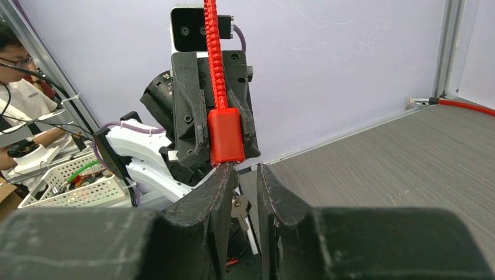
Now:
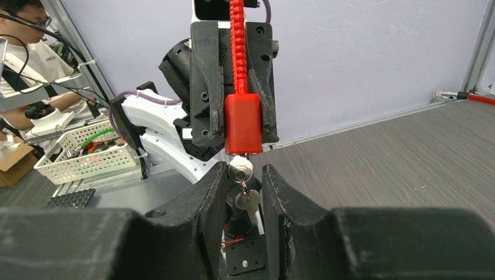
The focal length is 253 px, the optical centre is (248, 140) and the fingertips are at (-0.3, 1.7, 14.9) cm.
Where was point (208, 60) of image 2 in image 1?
[189, 84]
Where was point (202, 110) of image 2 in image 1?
[187, 130]
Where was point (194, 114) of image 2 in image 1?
[179, 135]
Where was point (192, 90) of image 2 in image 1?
[176, 114]
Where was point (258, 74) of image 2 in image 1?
[236, 93]
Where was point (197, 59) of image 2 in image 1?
[178, 85]
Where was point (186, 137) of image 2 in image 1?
[172, 159]
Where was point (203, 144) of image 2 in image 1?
[189, 162]
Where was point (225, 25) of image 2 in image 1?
[202, 55]
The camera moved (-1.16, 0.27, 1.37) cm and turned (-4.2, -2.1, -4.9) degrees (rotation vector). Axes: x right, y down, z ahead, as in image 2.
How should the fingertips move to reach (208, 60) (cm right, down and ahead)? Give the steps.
Same point in image 1: (189, 84)
Lens distortion: small
Corrected for the turn = (189, 84) rotated by (4.2, 2.1, 4.9) degrees = (203, 60)
Parallax in x = 203 - 208 = -5 px, too small to triangulate
Depth by eye ≈ 17.9 cm
Right of the camera = (x - centre x) * depth / focal length = (208 - 248) * 17.9 / 253 = -2.8 cm
Down from the camera = (y - centre y) * depth / focal length = (60 - 140) * 17.9 / 253 = -5.7 cm
From the fingertips = (right, down, depth) - fingertips = (-2.8, -5.7, 17.9) - (-0.3, 1.7, 14.9) = (-2.5, -7.4, 3.0) cm
Between the fingers? no
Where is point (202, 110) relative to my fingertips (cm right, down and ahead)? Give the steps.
Same point in image 1: (187, 130)
Lens distortion: small
Corrected for the turn = (187, 130) rotated by (4.2, 2.1, 4.9) degrees = (198, 107)
Parallax in x = 198 - 202 = -4 px, too small to triangulate
Depth by eye ≈ 18.9 cm
Right of the camera = (x - centre x) * depth / focal length = (202 - 248) * 18.9 / 253 = -3.4 cm
Down from the camera = (y - centre y) * depth / focal length = (110 - 140) * 18.9 / 253 = -2.2 cm
From the fingertips = (right, down, depth) - fingertips = (-3.4, -2.2, 18.9) - (-0.3, 1.7, 14.9) = (-3.1, -3.9, 4.0) cm
Between the fingers? no
